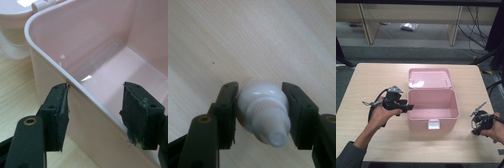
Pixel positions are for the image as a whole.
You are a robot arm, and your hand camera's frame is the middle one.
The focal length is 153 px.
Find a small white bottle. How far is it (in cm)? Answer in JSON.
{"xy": [261, 105], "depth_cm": 7.7}
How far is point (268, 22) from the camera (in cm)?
13.2
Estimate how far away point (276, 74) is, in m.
0.137
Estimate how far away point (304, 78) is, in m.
0.139
